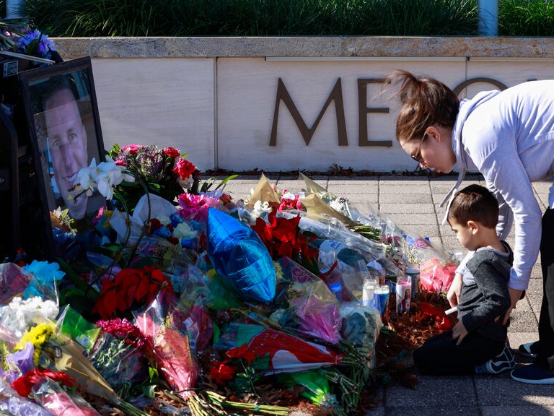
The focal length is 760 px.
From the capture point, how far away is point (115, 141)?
7817mm

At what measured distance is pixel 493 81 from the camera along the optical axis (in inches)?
295

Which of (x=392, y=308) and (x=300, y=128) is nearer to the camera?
(x=392, y=308)

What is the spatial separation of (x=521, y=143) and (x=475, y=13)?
610 cm

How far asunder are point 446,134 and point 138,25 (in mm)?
5864

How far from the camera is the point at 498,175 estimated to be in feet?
9.53

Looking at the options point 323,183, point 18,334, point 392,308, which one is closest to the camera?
point 18,334

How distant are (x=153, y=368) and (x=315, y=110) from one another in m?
5.01

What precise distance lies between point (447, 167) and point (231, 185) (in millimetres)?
4297

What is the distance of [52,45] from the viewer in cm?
421

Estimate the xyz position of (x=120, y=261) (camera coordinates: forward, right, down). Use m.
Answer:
(3.67, -0.76, 0.26)

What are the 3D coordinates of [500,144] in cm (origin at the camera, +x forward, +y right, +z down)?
(288, 85, -24)

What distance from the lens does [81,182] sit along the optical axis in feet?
11.7

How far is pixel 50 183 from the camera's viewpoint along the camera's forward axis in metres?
3.81

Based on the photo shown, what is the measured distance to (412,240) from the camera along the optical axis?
4.65m

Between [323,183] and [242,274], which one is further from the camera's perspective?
[323,183]

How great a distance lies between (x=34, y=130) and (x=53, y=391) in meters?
1.41

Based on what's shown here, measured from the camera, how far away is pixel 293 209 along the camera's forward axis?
184 inches

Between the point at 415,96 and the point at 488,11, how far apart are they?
5701 mm

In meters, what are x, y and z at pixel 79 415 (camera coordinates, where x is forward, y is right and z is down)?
(2.67, -0.69, 0.73)

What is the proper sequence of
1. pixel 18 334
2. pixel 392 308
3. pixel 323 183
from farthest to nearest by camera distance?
1. pixel 323 183
2. pixel 392 308
3. pixel 18 334

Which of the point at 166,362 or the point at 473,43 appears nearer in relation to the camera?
the point at 166,362

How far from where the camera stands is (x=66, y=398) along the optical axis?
271 cm
